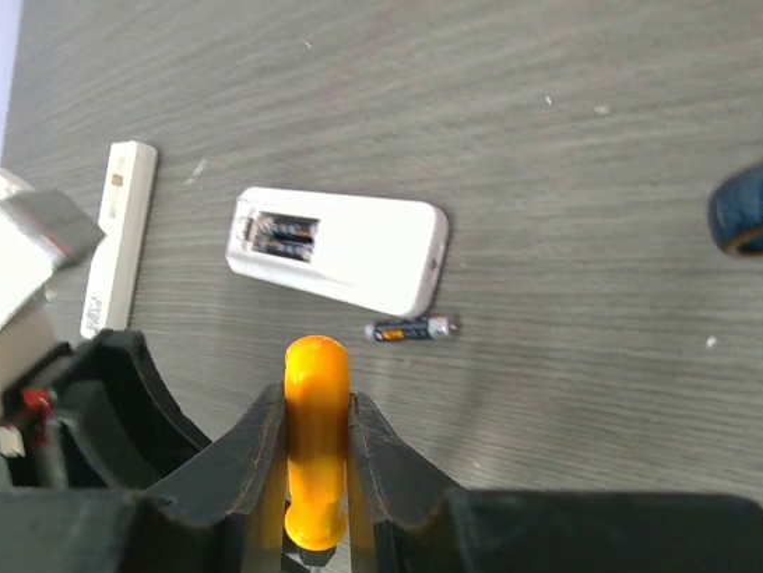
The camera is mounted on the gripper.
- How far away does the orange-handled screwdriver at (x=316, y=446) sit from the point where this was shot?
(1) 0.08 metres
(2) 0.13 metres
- 2
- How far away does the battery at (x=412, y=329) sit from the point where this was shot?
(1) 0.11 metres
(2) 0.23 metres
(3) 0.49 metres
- 2
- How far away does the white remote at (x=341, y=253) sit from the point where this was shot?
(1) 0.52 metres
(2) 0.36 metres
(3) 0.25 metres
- 3
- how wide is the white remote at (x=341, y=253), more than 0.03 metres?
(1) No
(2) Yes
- 2
